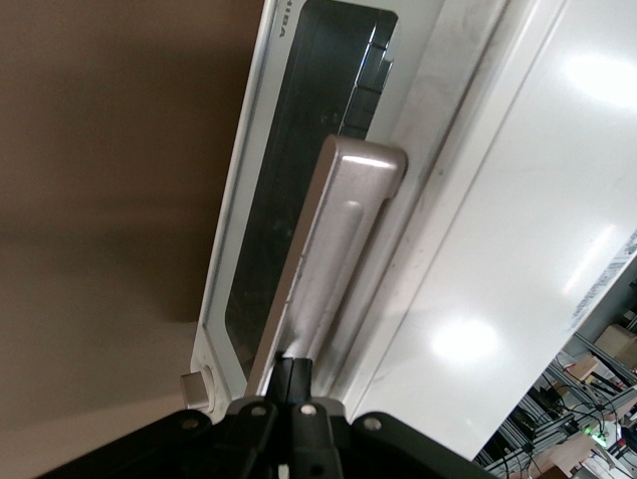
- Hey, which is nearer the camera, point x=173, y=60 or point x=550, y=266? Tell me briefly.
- Looks like point x=550, y=266.
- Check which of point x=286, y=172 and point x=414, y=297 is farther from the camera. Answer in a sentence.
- The farther one is point x=286, y=172.
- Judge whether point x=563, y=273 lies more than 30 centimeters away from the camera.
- No.
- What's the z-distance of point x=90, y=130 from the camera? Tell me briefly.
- Roughly 24.7 centimeters.
